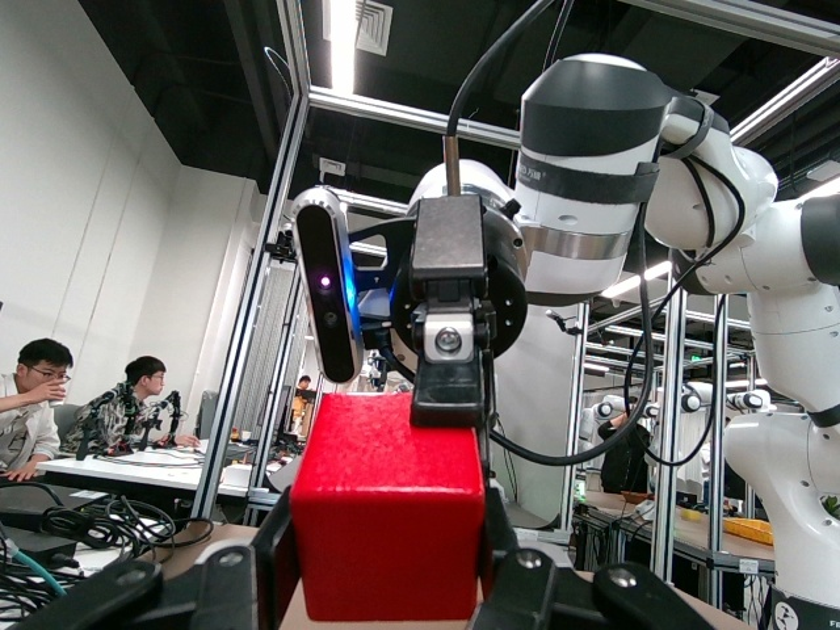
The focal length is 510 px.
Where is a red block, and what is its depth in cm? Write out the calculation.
Pixel: (386, 491)
Edges: (292, 507), (483, 507)
Size in the image = 483 - 292 = 191 px
True size: about 4.6 cm
Depth = focal length * true size / size in the image = 510 * 4.6 / 191 = 12.3 cm
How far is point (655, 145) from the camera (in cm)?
33.6
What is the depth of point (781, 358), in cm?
62.6
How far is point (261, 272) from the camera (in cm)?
127.1
